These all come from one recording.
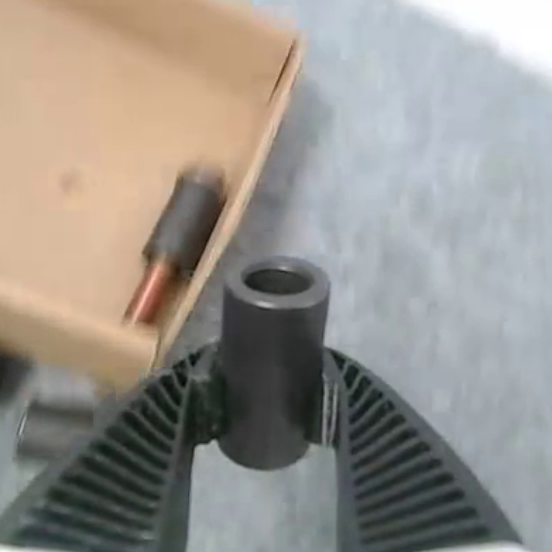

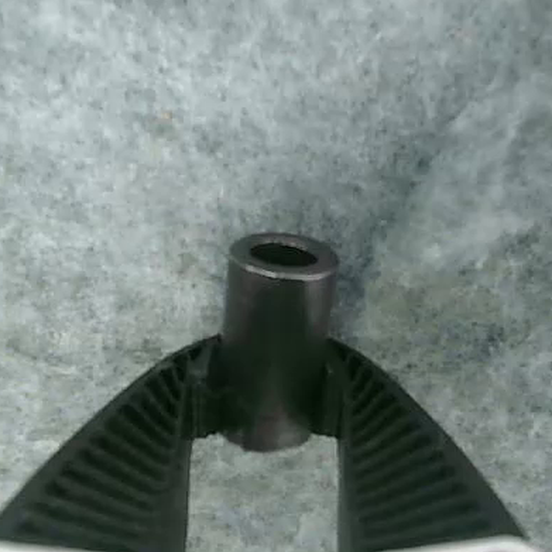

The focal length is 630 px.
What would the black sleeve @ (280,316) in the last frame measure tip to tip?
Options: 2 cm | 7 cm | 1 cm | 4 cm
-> 4 cm
